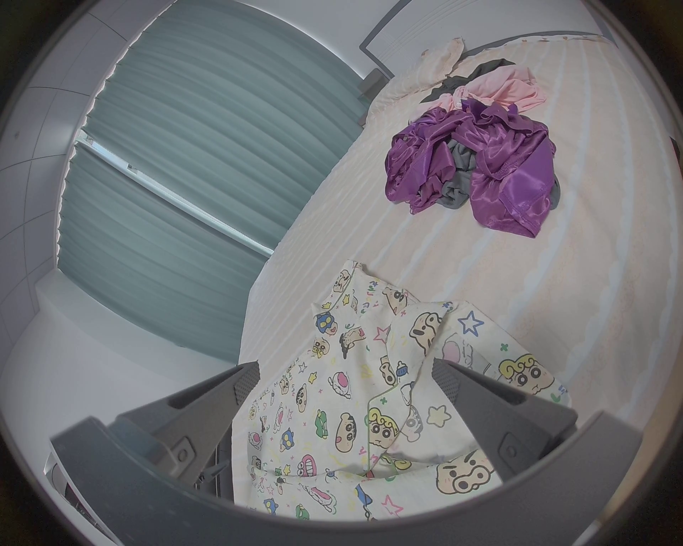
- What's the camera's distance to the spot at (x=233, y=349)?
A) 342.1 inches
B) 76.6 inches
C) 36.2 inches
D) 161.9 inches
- B
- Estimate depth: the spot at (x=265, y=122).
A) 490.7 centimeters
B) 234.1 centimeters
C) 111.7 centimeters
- C
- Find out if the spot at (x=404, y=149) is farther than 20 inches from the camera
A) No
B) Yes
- A
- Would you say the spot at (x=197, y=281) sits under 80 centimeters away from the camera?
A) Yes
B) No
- B
